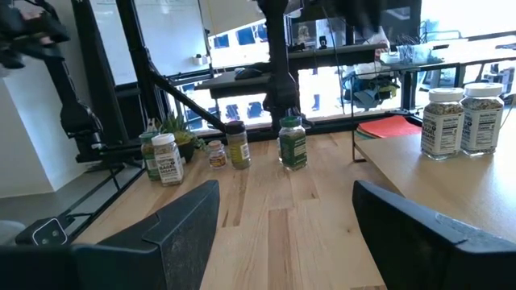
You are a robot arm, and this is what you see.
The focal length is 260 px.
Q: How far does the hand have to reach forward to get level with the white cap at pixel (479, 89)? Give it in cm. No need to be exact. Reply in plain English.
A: That'd be 29 cm.
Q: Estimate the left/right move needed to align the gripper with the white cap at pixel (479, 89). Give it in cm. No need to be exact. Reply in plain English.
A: 31 cm right to line up with the white cap at pixel (479, 89).
